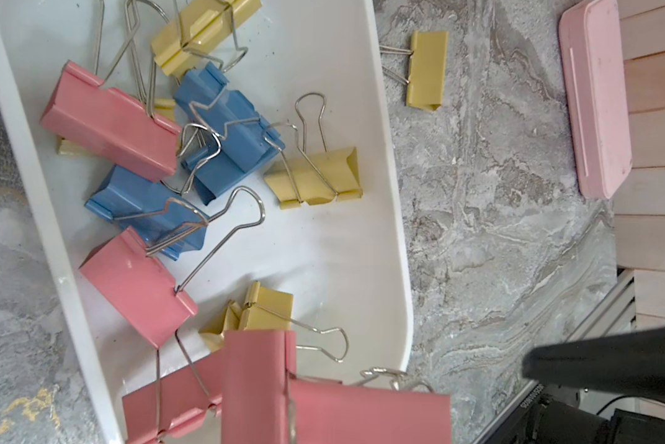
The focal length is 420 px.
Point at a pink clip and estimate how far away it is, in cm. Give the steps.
Location: (100, 118)
Edges: (101, 155), (131, 96)
Span in pixels = sqrt((131 - 101)**2 + (155 - 96)**2) = 66 px
Physical span ~ 2.7 cm
Distance = focal length * physical span / span in pixels = 420 * 2.7 / 66 = 17.2 cm
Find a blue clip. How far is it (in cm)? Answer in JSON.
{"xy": [129, 195], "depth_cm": 17.9}
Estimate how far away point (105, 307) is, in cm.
19.7
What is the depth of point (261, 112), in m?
0.24
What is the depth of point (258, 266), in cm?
24.5
